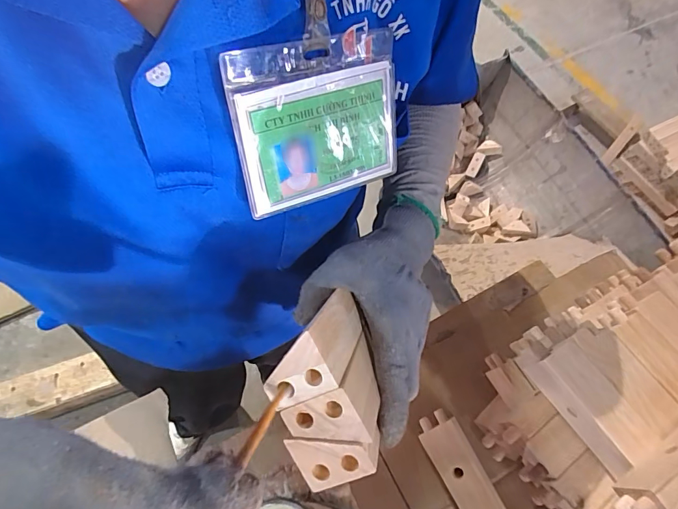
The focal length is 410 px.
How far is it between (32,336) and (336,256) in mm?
1291

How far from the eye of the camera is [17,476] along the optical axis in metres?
0.108

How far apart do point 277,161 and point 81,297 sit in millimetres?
148

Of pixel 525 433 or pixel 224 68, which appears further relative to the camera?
pixel 525 433

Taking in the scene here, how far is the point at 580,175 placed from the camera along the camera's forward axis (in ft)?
3.903

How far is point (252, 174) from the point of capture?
0.708 feet

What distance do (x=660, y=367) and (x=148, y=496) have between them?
1.280 ft

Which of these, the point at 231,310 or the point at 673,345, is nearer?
the point at 231,310

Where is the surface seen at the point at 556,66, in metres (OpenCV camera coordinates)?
(0.986, -0.853, 1.837)

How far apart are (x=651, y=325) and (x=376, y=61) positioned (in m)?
0.327

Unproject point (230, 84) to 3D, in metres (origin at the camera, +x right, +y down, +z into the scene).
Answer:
(-0.051, -0.080, 0.192)

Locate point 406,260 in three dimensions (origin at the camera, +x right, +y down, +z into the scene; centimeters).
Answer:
(4.9, 0.5, 29.7)

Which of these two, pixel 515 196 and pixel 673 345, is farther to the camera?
pixel 515 196

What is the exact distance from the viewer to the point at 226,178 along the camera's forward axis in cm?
22.2

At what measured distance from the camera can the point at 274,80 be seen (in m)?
0.201

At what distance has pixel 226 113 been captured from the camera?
20.5cm

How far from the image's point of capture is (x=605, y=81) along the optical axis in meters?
1.735

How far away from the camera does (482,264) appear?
1090 mm

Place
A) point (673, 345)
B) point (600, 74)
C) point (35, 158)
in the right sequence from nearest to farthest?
1. point (35, 158)
2. point (673, 345)
3. point (600, 74)

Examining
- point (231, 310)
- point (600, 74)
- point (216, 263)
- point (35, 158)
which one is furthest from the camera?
point (600, 74)

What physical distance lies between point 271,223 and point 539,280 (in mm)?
416

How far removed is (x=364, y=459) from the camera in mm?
215

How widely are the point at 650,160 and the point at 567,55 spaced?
2.759 feet
